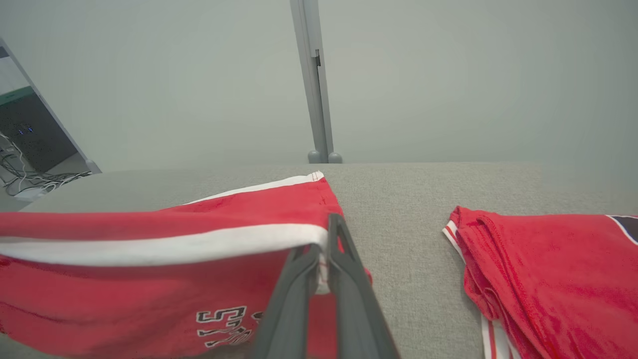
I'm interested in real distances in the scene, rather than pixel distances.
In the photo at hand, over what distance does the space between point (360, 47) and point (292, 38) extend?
163 millimetres

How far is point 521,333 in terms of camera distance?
15.1 centimetres

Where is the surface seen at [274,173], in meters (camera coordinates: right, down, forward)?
(-0.073, -0.044, 0.419)

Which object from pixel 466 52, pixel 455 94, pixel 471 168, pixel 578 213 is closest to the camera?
pixel 578 213

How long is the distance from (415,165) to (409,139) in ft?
0.96

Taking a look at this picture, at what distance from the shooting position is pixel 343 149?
71.6 cm

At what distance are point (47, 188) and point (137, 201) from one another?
1.71 m

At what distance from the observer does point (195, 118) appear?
774 millimetres

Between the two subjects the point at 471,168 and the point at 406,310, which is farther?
the point at 471,168

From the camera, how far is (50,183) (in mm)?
1498

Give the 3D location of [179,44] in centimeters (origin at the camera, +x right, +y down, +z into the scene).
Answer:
(-36.6, -41.1, 64.2)

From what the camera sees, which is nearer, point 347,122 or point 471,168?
point 471,168

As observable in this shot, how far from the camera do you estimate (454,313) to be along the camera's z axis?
189 mm

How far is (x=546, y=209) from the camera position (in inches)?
10.61

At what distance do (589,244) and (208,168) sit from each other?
0.53 m

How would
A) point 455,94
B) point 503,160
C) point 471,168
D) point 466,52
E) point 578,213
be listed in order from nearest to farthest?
point 578,213, point 471,168, point 466,52, point 455,94, point 503,160

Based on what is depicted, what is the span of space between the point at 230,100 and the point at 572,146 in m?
0.89

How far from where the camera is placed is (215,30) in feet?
1.98

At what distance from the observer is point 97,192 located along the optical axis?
458 mm

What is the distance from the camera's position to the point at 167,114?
78.7 cm

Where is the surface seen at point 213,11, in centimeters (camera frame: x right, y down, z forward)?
(-25.0, -45.1, 57.9)

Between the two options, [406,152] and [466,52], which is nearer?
[466,52]

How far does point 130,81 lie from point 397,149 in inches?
32.65
